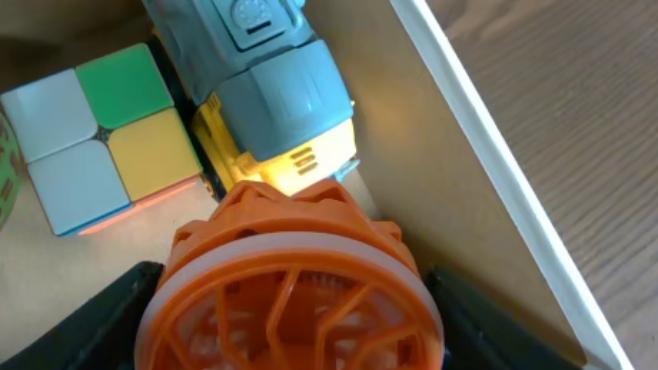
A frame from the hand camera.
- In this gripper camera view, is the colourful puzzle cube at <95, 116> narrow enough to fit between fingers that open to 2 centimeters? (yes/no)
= no
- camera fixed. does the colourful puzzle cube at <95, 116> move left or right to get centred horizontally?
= right
